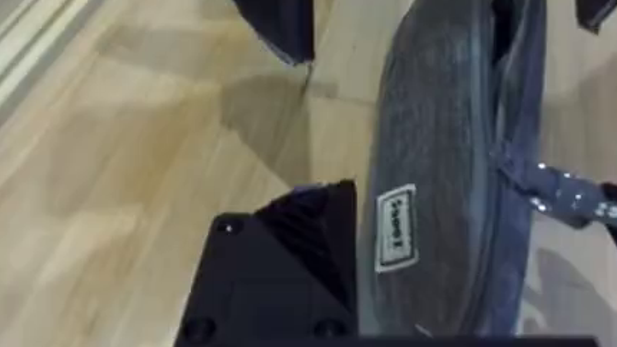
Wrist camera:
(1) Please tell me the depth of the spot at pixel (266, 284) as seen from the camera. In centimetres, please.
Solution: 11.8
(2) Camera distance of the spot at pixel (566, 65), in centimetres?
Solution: 32.6
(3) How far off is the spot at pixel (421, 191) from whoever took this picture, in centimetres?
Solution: 21.2
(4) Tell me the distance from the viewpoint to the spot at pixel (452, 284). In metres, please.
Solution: 0.181
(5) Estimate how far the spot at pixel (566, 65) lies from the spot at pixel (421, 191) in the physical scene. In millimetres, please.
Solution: 185
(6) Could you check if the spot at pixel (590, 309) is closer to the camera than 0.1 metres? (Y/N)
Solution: N
